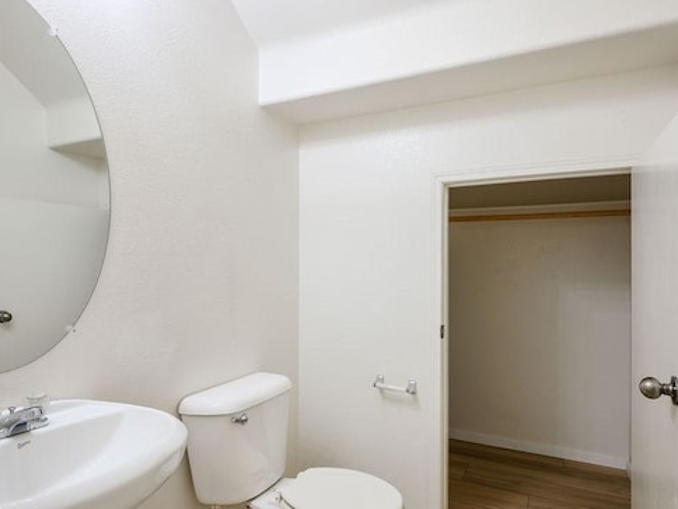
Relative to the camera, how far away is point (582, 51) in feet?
5.42

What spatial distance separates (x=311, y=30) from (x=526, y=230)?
82.4 inches

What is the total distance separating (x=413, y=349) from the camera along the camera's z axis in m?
2.12

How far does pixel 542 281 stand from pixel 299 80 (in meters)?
2.21

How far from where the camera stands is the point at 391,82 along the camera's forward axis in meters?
1.87

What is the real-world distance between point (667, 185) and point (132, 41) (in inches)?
67.8

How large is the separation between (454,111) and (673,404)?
1.43 m

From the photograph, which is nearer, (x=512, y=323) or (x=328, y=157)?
(x=328, y=157)

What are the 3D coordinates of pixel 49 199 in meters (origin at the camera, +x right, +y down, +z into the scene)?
(-0.82, -0.16, 1.18)

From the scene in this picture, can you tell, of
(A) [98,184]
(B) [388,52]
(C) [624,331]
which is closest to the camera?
(A) [98,184]

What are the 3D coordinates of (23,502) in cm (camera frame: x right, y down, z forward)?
(-50, 39, 65)

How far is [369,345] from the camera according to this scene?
2219 millimetres

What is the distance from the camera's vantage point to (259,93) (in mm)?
2079

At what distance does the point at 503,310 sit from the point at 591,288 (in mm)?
580

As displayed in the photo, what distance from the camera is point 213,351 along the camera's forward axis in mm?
1741

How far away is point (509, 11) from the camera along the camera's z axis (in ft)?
5.51

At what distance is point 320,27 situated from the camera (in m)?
1.95

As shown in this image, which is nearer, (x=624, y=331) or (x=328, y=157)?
(x=328, y=157)

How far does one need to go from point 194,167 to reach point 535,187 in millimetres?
1946

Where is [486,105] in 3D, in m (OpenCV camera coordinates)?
(0.67, -0.68, 2.02)

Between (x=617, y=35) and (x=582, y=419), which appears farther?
(x=582, y=419)

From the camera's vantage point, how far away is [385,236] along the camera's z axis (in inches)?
85.9

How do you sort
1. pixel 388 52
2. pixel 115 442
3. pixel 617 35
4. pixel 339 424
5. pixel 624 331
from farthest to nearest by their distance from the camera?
pixel 624 331, pixel 339 424, pixel 388 52, pixel 617 35, pixel 115 442
